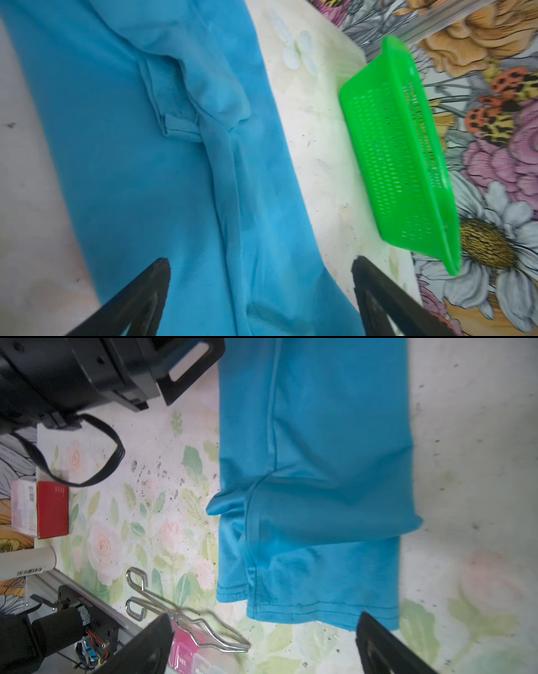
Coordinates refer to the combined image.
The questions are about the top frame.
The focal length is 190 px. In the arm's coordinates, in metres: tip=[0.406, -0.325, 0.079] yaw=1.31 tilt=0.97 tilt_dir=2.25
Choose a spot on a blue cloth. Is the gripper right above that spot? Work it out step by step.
Blue cloth: at (174, 174)
Going straight down, the gripper lands at: (207, 252)
Error right in the image ≈ -0.029 m
Error up in the image ≈ 0.052 m
Image right, in the arm's axes = (cos(yaw), sin(yaw)) = (cos(1.31), sin(1.31)) = (0.258, 0.966)
Image up, in the arm's axes = (-sin(yaw), cos(yaw)) = (-0.966, 0.258)
Move = error right * image right + error up * image up = -0.029 * (0.258, 0.966) + 0.052 * (-0.966, 0.258) = (-0.058, -0.015) m
Target = tip + move = (0.406, -0.325) + (-0.058, -0.015) = (0.348, -0.340) m
Length of the move = sqrt((-0.058)^2 + (-0.015)^2) = 0.060 m
Lined up (within 0.02 m)? 0.060 >= 0.02, so no
